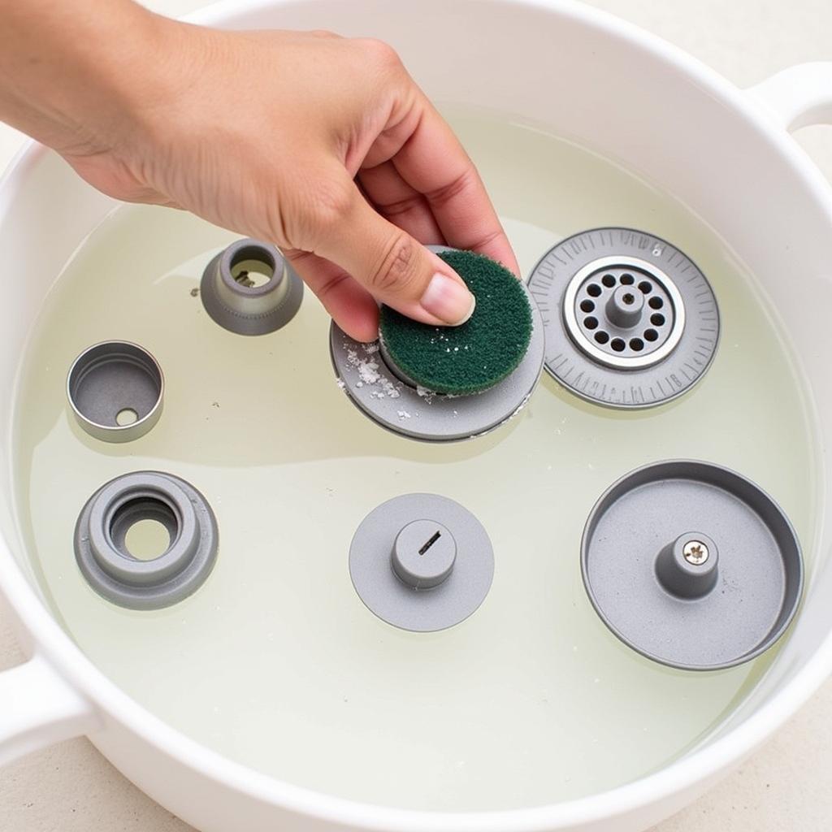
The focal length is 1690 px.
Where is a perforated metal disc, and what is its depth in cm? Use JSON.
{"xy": [625, 318], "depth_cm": 70.5}
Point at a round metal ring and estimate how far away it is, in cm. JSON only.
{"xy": [157, 570], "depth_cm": 64.2}
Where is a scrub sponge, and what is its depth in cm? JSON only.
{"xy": [468, 340], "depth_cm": 66.7}
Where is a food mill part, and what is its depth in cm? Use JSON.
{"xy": [692, 565], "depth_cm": 64.9}
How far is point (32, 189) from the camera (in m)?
0.654
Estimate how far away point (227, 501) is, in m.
0.686
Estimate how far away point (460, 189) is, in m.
0.702
